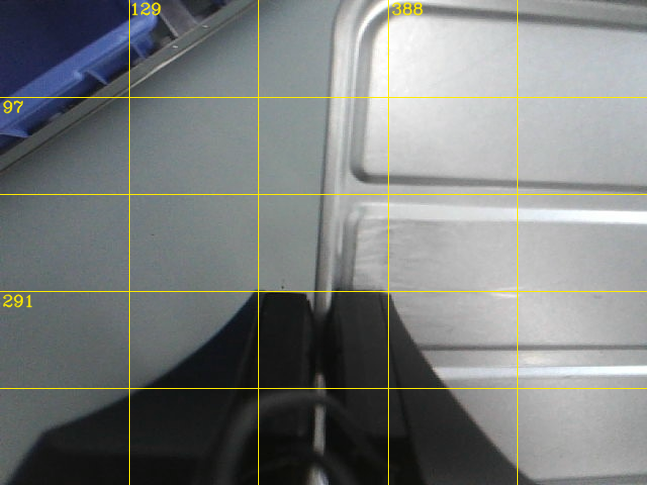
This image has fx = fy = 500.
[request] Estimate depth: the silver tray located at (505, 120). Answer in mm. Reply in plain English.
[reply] 118mm, roughly.
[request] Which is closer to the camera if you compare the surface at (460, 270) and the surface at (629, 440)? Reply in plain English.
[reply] I'd say the surface at (460, 270).
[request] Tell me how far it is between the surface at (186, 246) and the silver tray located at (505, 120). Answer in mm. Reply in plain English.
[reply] Around 854mm, point to point.
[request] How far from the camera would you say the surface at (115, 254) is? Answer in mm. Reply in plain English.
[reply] Its depth is about 915mm.
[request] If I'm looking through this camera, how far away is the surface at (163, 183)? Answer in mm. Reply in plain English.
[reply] About 921mm.
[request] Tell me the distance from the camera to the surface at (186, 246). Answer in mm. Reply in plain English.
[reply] It's about 923mm away.
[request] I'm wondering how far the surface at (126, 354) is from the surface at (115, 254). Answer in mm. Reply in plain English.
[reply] About 183mm apart.
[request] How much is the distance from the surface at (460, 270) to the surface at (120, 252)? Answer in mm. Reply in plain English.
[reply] Approximately 877mm.
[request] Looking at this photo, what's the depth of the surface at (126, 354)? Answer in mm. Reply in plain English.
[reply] Around 915mm.
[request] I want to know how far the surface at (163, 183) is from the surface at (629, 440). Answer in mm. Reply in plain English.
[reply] It's about 861mm.
